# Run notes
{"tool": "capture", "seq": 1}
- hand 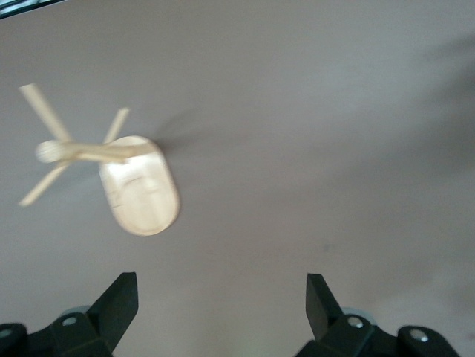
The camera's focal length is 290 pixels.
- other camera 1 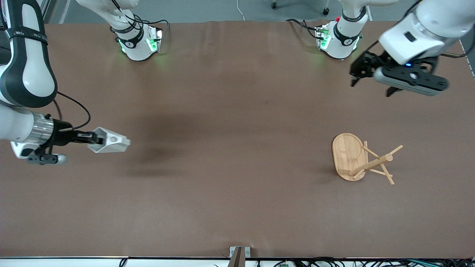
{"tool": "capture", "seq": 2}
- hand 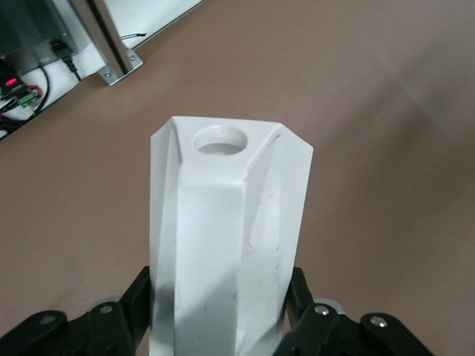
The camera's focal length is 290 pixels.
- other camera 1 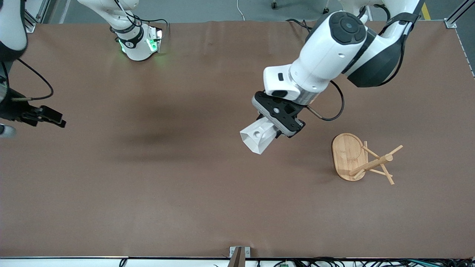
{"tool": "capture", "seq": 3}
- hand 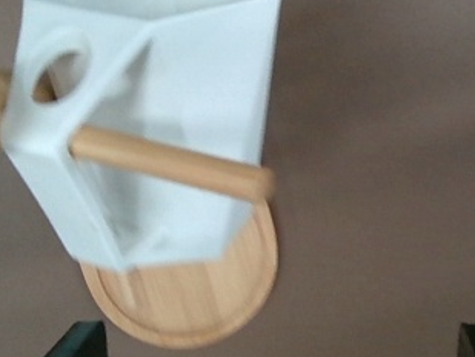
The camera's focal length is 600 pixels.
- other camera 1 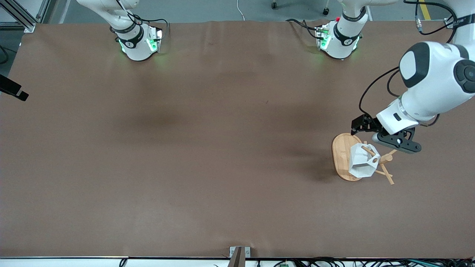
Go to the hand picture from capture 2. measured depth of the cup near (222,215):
3.8 in
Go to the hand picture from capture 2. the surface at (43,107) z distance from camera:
21.1 in
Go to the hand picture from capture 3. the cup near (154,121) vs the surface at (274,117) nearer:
The cup near (154,121)
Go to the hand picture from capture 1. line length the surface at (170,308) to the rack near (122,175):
12.7 in
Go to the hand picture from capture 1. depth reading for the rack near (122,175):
24.2 in
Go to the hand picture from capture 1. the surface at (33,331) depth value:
25.3 in
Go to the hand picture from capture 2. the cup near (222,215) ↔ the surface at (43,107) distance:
23.3 in
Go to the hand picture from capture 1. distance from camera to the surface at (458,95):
26.0 in
